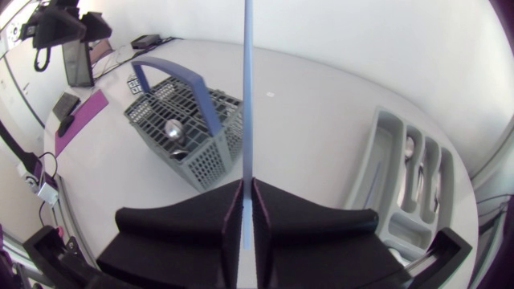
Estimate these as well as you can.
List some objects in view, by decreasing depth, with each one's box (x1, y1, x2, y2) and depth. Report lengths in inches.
1. black box: [131, 35, 161, 49], 34.5 in
2. metal spoon: [165, 119, 186, 146], 9.6 in
3. gray cutlery basket: [124, 57, 243, 192], 9.5 in
4. metal spoon: [170, 149, 189, 161], 9.4 in

